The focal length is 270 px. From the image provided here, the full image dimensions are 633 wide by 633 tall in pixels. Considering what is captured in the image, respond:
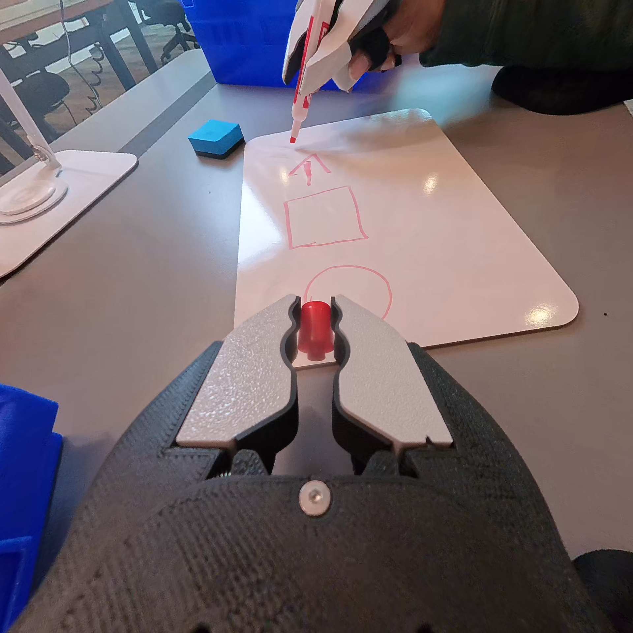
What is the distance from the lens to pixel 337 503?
4.9cm

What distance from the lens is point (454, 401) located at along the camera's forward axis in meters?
0.074

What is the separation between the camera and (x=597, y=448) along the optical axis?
0.433 feet

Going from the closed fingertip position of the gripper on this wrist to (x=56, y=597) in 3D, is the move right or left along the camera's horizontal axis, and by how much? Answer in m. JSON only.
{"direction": "left", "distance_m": 0.040}

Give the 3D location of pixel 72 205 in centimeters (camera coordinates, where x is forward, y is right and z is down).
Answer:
(30.4, -27.9, -12.7)

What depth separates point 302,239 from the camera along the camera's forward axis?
23.5cm

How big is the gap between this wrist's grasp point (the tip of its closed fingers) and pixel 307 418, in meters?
0.070

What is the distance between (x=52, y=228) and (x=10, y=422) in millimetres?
256

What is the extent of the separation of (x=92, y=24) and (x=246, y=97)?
178.6 cm

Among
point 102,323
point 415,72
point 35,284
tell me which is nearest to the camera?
point 102,323

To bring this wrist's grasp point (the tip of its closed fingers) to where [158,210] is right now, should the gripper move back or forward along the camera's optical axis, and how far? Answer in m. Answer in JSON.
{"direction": "forward", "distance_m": 0.141}

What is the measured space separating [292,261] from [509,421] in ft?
0.588

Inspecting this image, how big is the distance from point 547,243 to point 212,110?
48.1cm

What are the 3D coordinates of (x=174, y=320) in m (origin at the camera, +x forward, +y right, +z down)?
(0.205, -0.109, 0.003)

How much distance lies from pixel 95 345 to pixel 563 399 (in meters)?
0.308

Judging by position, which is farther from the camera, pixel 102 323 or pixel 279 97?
pixel 279 97

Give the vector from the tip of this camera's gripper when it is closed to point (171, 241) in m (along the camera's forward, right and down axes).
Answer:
(0.111, -0.139, -0.063)

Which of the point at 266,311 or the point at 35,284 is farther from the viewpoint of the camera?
the point at 35,284

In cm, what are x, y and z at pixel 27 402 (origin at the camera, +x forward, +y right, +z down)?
(13.4, -14.6, 4.3)

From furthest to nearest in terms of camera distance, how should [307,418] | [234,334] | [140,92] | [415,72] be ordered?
[140,92]
[415,72]
[307,418]
[234,334]

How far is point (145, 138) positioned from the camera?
1.273ft

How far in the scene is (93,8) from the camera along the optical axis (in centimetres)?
130.1

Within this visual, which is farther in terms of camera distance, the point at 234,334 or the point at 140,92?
the point at 140,92

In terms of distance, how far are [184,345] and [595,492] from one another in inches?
9.54

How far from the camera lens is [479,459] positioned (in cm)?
6.0

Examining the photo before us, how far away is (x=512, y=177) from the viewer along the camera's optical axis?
0.247 meters

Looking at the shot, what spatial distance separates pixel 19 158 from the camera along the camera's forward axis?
72.75 inches
